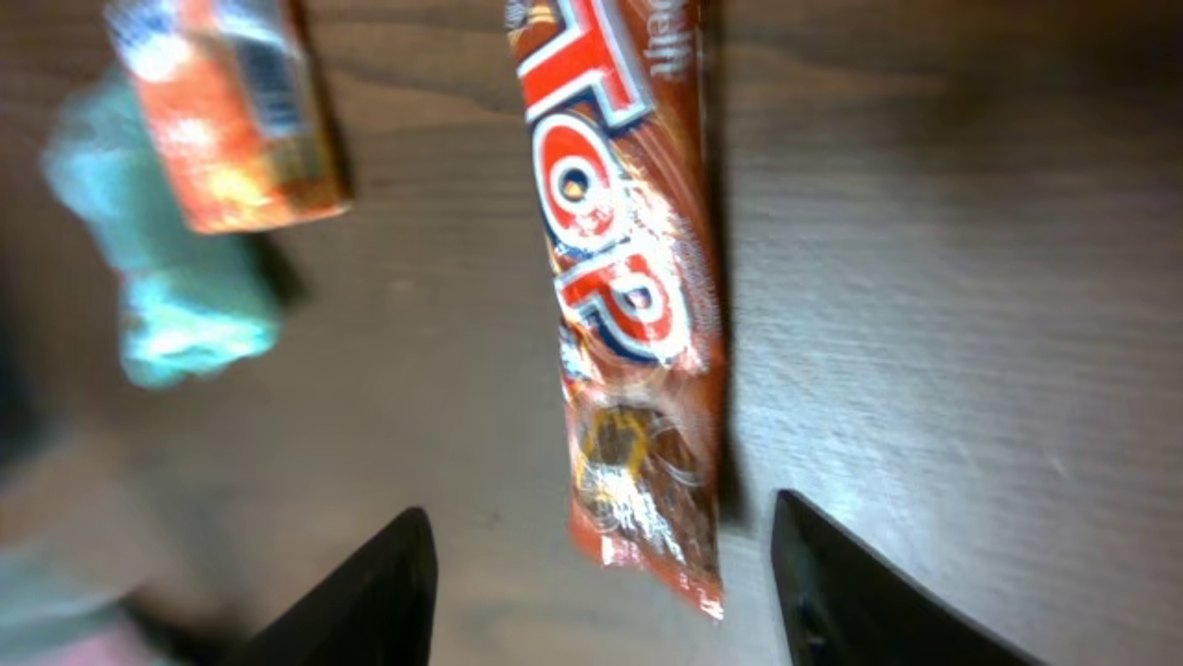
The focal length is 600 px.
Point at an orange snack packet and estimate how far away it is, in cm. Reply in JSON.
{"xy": [211, 52], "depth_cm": 17.0}
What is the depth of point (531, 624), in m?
0.255
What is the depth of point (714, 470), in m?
0.162
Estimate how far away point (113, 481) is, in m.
0.461
